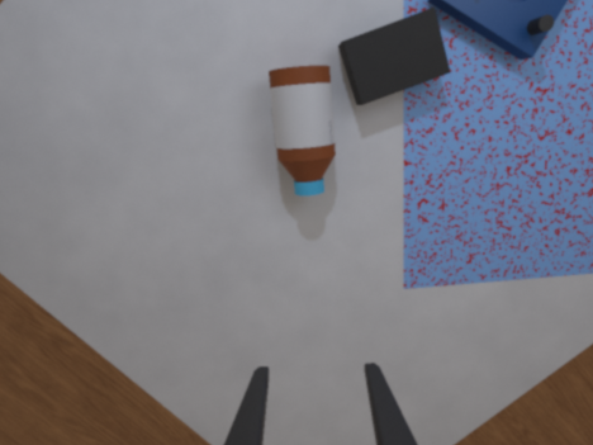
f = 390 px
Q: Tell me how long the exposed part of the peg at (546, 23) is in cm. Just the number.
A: 1.9
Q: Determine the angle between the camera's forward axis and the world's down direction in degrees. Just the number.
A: 17
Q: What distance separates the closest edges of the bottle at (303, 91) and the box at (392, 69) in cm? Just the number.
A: 1.8
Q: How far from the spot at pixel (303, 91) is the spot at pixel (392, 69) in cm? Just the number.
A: 9.2
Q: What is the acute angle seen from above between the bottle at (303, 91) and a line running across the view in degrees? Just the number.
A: 85
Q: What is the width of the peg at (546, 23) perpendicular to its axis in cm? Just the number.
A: 1.4
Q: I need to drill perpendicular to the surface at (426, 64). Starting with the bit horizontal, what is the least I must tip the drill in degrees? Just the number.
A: 90
